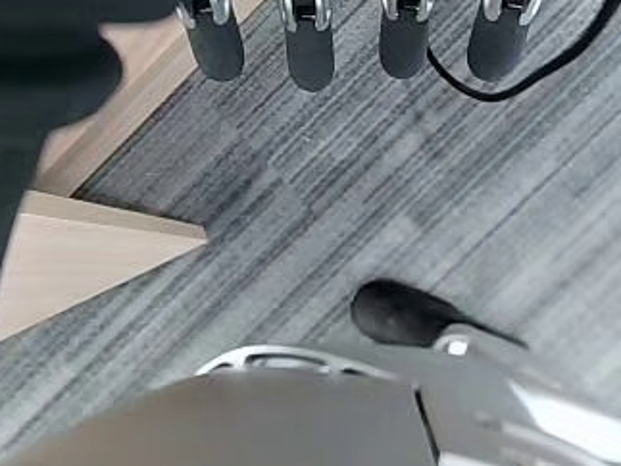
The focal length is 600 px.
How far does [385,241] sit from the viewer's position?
24.56 inches

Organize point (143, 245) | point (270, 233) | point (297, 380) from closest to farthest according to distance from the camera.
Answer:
point (297, 380)
point (143, 245)
point (270, 233)

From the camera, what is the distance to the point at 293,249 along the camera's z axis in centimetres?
63.3

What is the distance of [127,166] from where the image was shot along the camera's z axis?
2.138 ft

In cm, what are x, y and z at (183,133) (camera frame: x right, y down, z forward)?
(-13.9, -10.9, 64.8)

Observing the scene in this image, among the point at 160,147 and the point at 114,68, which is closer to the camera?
the point at 114,68

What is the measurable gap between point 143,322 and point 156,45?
0.949 feet

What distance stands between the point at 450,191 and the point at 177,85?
31.2 centimetres

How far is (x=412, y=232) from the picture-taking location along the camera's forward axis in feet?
2.040

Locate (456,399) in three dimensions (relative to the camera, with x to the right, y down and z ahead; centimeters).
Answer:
(3.6, 4.1, 15.1)

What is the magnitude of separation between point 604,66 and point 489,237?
20.4 cm

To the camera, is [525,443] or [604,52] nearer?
[525,443]

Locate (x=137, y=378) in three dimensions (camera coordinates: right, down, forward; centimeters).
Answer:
(-18.5, 15.4, 64.3)

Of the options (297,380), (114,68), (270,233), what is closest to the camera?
(114,68)

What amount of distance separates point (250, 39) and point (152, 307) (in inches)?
12.11

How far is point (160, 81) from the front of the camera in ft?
2.015

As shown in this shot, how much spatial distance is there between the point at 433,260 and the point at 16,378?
0.466 meters

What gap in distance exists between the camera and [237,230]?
639 mm

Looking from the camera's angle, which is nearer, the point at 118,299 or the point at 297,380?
the point at 297,380

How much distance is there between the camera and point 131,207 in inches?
25.58

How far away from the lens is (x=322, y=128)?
63.4 cm

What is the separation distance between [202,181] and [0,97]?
1.961ft

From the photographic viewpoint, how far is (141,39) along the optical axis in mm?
590
